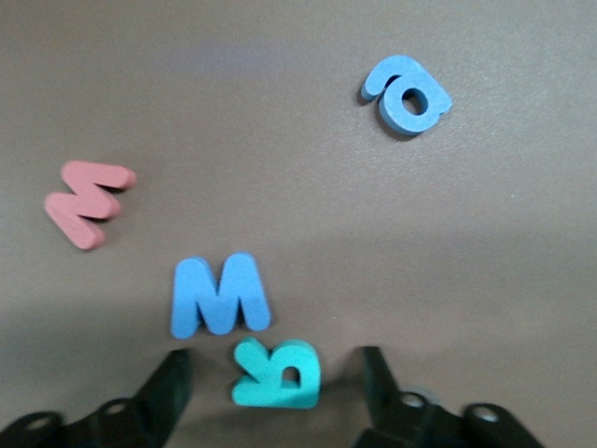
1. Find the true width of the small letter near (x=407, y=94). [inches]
around 1.3 inches
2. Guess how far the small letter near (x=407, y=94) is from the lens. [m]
around 0.149 metres
